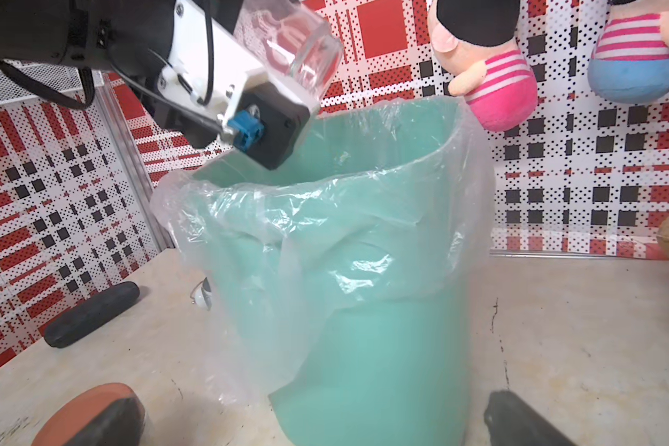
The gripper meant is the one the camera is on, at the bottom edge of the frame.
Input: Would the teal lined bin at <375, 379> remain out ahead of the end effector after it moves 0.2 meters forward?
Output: no
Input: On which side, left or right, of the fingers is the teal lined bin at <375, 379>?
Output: right
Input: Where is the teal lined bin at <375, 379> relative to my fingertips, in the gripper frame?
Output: 0.045 meters to the right / 0.116 meters down / 0.117 meters forward
